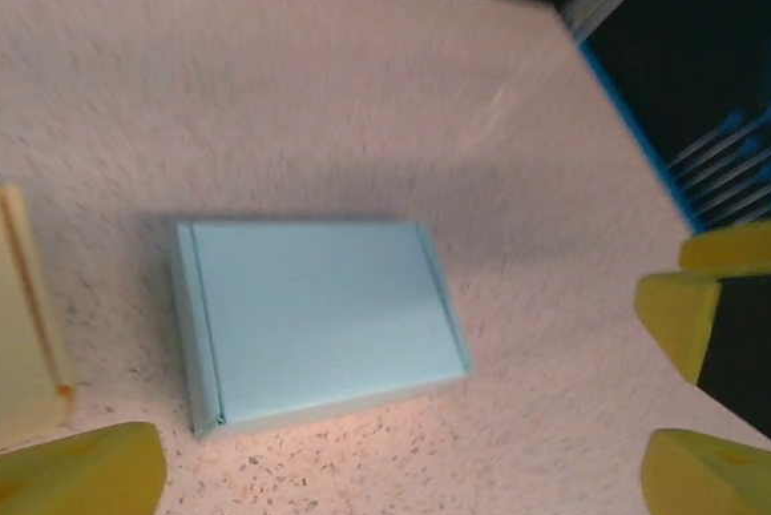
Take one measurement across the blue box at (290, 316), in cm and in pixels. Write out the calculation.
True size ~ 15.5 cm
Endpoints: (181, 332), (448, 295)
Size in the image = sqrt((448 - 181)**2 + (332 - 295)**2) = 270 px
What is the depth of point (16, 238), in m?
0.219
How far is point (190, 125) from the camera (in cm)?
34.1
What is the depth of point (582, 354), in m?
0.424
